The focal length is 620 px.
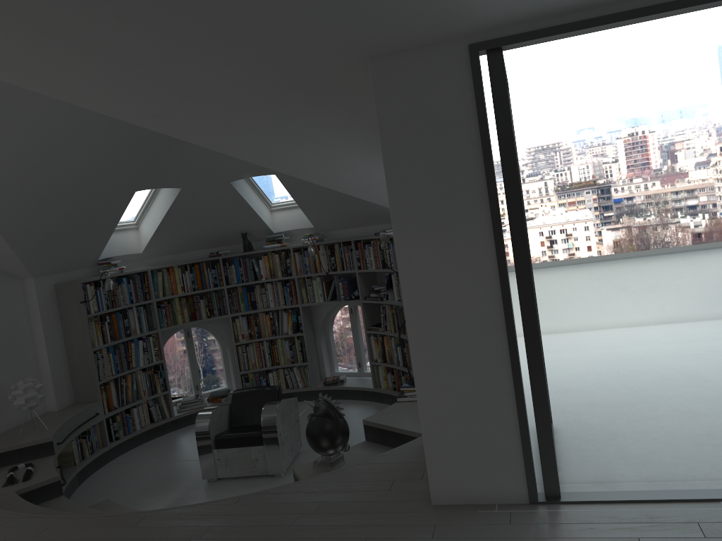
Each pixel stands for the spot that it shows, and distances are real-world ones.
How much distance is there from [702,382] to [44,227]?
19.3ft

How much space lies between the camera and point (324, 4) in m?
2.92

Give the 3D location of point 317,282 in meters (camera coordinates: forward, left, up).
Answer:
(8.06, 0.56, -0.40)

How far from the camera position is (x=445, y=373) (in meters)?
3.35

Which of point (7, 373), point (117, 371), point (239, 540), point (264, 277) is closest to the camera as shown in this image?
point (239, 540)

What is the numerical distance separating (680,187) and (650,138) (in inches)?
63.8

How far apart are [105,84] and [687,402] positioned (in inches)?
169

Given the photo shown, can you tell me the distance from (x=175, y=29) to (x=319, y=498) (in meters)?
2.73

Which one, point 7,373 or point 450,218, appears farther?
point 7,373

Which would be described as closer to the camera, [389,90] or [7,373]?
[389,90]

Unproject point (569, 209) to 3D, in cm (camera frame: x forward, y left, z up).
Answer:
(1908, -636, 129)

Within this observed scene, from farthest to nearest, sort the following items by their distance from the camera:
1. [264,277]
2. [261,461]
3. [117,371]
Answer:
1. [264,277]
2. [117,371]
3. [261,461]

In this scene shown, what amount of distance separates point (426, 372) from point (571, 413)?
1.68 meters

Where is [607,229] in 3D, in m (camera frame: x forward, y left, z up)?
(18.65, -7.35, 0.65)

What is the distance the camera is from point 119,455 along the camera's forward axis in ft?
23.4

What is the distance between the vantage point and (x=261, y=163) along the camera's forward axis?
14.4 feet

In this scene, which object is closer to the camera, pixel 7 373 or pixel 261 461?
pixel 261 461

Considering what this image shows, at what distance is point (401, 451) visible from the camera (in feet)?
13.9

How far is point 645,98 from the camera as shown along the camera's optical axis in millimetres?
17625

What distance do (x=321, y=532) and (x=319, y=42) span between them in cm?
256

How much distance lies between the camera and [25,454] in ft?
18.9

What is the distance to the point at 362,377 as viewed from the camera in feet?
27.4

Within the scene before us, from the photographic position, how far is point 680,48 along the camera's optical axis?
1689cm
